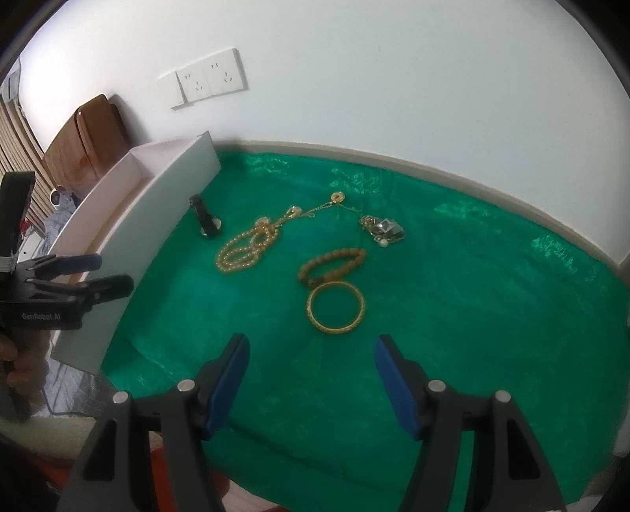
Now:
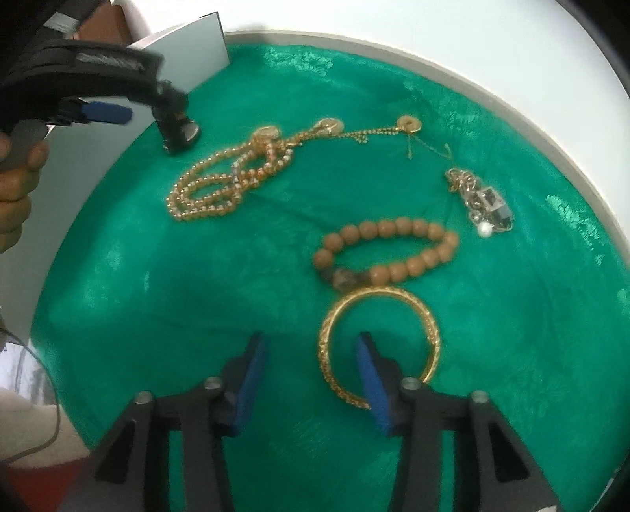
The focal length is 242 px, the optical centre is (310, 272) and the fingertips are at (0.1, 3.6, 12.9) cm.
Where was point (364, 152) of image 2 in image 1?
[314, 222]
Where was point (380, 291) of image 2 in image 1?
[330, 283]
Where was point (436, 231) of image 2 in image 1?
[353, 251]
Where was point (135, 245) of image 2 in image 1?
[201, 289]
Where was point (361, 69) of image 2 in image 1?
[306, 166]
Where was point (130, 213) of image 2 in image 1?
[192, 273]
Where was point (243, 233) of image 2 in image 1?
[262, 274]
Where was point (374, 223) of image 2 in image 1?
[322, 255]
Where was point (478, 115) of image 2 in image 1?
[378, 176]
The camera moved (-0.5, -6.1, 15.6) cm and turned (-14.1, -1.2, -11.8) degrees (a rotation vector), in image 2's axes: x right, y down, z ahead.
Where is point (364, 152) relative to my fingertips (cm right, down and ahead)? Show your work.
Same point in image 1: (314, 222)
Lens distortion: too large to triangulate
Estimated depth: about 16.1 cm
Right of the camera: about 4.0 cm
Down from the camera: about -8.9 cm
From the fingertips = (right, down, depth) - fingertips = (4.0, -8.9, 16.1) - (0.1, 3.6, 12.9) = (3.9, -12.5, 3.2) cm
Between the fingers? no
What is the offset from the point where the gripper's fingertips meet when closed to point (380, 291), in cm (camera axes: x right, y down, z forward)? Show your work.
Same point in image 1: (330, 283)
Lens distortion: small
With the camera's turn undone = (330, 283) rotated by (14.1, 1.2, 11.8) degrees = (339, 228)
Shift in y = 228 - 291 = -63 px
Pixels from centre = 228 - 272 = -44 px
Depth = (focal length * move down - pixels from centre * move ahead) / shift = (242 * (-6.1) - (-44) * 15.6) / (-63) = (-1476.2 - (-686.4)) / (-63) = -789.8 / (-63) = 12.5 cm
Right of the camera = (x - centre x) * depth / focal length = (380 - 310) * 12.5 / 242 = 3.6 cm
Down from the camera = (y - centre y) * depth / focal length = (291 - 272) * 12.5 / 242 = 1.0 cm
From the fingertips = (right, down, depth) - fingertips = (3.6, 1.0, 12.5) - (0.1, 3.6, 12.9) = (3.5, -2.6, -0.4) cm
Between the fingers? no
